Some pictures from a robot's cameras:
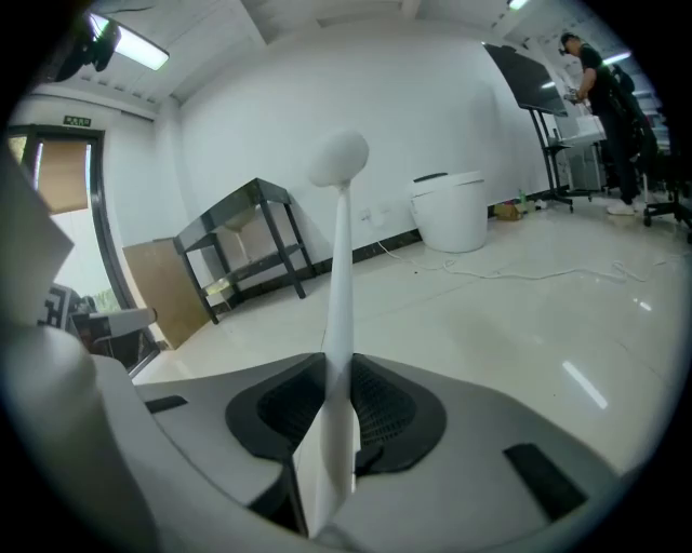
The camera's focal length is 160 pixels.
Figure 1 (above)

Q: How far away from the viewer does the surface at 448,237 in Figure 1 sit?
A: 0.94 m
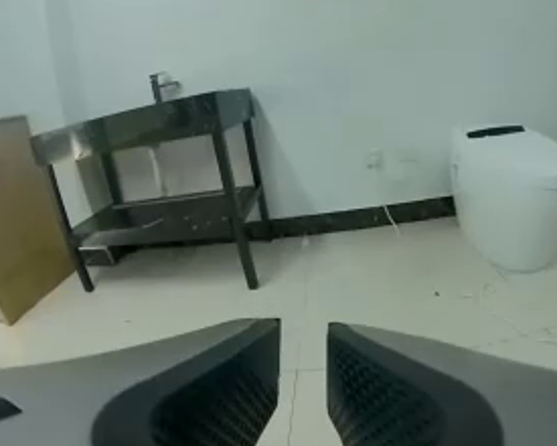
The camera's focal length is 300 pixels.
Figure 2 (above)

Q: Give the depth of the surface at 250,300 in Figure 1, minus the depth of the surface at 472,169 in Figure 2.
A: 0.58 m
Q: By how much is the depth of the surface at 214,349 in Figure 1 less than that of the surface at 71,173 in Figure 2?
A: 0.83 m
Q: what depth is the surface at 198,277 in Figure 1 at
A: 1.49 m
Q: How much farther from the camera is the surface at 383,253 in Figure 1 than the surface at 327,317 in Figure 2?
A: 0.38 m
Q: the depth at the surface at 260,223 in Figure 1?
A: 1.49 m
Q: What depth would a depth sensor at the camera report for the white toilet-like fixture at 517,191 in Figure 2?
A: 0.91 m
